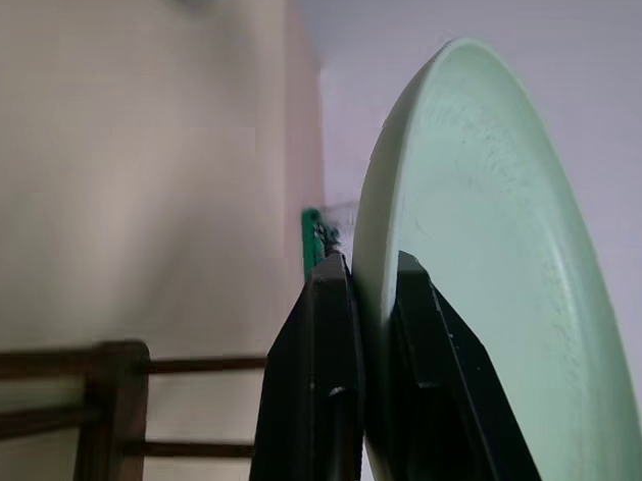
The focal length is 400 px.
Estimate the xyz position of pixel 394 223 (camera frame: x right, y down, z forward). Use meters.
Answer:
(0.014, -0.003, 0.074)

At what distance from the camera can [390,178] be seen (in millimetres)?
78

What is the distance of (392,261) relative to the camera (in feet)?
0.237

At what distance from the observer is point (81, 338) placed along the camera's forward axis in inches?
7.73

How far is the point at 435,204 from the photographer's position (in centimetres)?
14.5

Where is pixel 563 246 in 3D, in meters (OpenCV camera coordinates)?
(0.130, 0.003, 0.215)

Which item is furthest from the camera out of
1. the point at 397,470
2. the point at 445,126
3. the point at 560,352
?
the point at 560,352

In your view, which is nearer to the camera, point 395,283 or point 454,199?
point 395,283

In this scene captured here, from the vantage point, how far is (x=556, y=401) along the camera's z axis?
189 mm

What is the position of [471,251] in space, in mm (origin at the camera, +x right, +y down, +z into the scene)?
(60, 4, 162)

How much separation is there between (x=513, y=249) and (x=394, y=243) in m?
0.141

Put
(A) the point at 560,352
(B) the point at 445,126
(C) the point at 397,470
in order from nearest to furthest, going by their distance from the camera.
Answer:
(C) the point at 397,470 < (B) the point at 445,126 < (A) the point at 560,352

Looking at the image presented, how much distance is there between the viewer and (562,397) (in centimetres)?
19.2

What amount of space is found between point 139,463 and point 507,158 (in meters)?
0.230

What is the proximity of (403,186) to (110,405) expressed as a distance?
177mm

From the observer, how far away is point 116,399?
0.603 ft

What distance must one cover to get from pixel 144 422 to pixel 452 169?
0.195 meters

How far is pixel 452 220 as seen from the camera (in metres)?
0.154

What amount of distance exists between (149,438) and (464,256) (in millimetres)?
194

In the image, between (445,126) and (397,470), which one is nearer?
(397,470)

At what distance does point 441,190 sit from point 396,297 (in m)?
0.088

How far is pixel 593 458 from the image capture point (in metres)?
0.181

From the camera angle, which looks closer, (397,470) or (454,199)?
(397,470)
